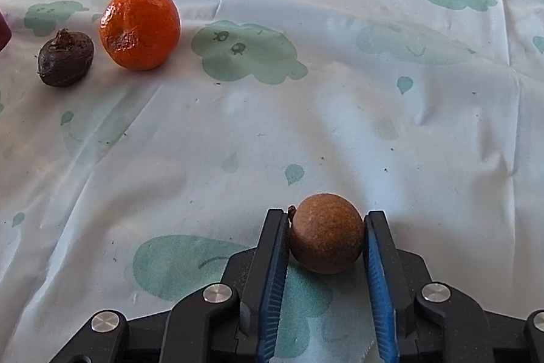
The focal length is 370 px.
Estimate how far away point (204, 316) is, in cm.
6.9
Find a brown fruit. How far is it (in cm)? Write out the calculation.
Pixel: (326, 232)
Opposite edges: (326, 193), (326, 275)
Size in the image = 275 − 193 = 82 px
True size ≈ 2.6 cm
Distance from the camera = focal length × true size ÷ size in the image = 370 × 2.6 ÷ 82 = 11.7 cm
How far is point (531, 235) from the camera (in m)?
0.126
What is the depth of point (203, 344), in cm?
6.1
